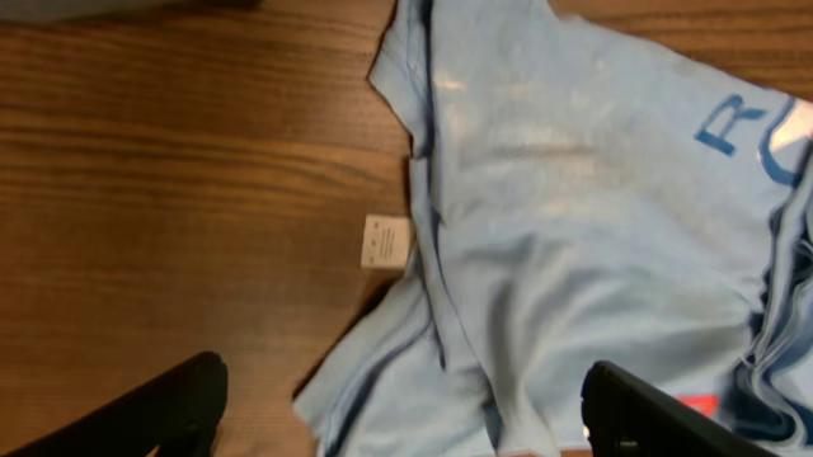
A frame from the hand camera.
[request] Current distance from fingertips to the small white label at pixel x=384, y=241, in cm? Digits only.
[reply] 10.9
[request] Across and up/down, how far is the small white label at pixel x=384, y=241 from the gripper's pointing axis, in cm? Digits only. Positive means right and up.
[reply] -1.1, -2.1
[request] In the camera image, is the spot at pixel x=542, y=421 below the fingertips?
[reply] yes
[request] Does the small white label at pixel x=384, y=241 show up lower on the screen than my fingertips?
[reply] no
